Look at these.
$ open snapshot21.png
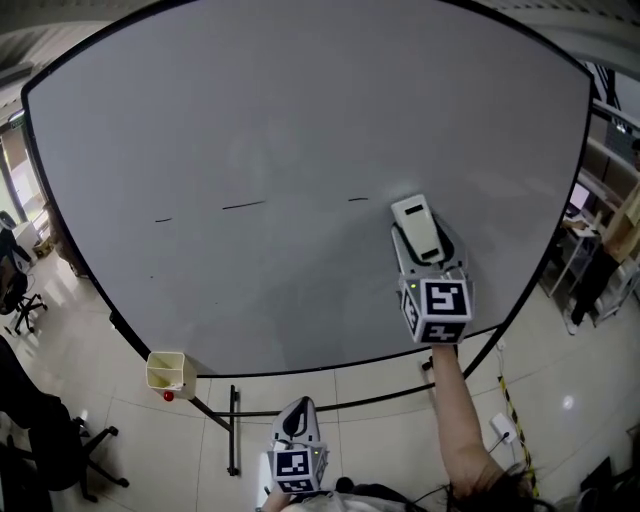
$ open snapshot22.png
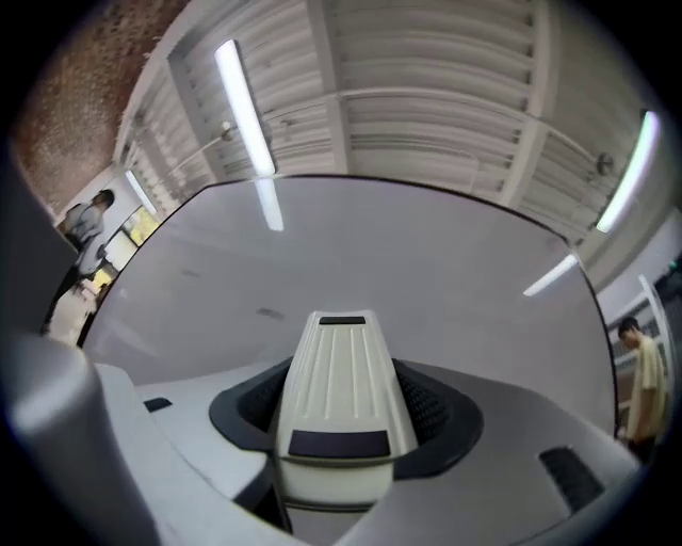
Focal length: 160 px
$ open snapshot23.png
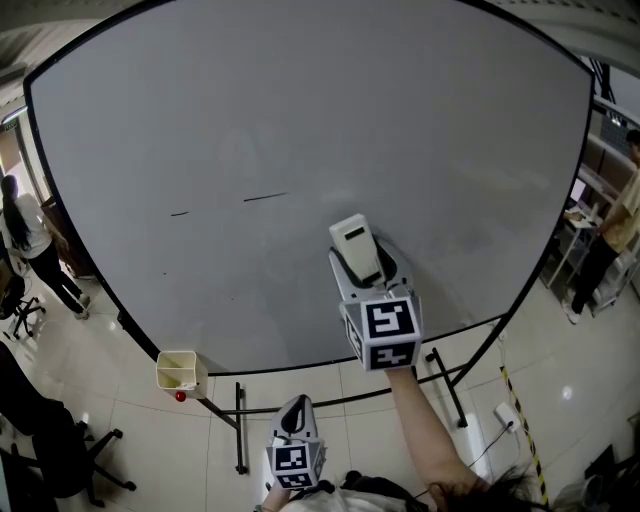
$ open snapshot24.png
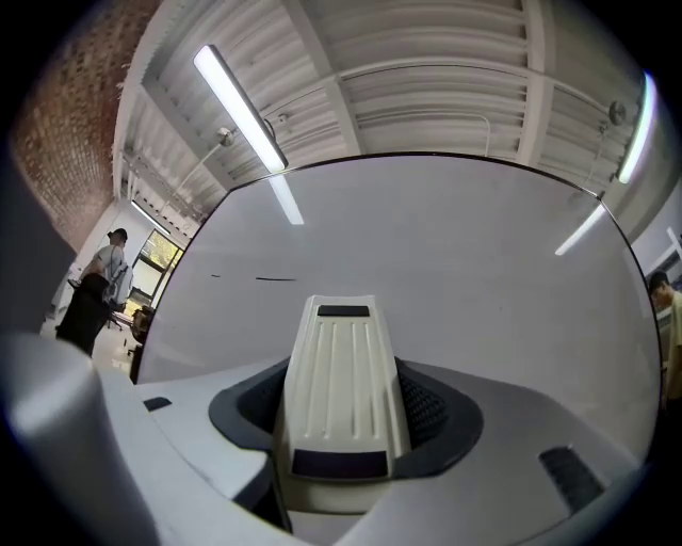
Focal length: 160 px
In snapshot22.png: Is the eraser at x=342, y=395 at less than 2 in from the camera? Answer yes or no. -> no
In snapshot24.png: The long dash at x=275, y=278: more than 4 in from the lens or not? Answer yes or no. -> yes
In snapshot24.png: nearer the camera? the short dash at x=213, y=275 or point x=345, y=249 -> point x=345, y=249
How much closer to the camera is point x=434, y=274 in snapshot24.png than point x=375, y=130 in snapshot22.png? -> 36.5 in
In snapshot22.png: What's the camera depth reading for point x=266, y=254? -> ~7.9 in
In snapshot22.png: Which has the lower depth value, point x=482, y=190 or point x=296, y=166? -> point x=482, y=190
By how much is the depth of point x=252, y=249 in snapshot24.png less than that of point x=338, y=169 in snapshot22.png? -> 43.0 in
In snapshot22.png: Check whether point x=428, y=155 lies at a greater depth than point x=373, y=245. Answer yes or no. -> yes
